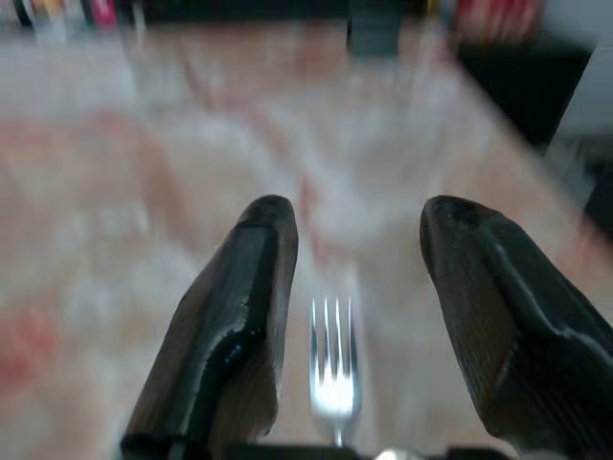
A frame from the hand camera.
| range to the spot at <42, 181> | 310 millimetres. |
| distance the spot at <11, 260> to the fork at pixel <335, 369> | 211 millimetres. |
| the fork at pixel <335, 369> depth (from camera) | 174 millimetres. |
| the spot at <289, 35> observed depth | 817 millimetres. |
| line length the spot at <480, 159> to the spot at <289, 35> | 626 millimetres. |
| the spot at <171, 261> depth value | 233 millimetres. |
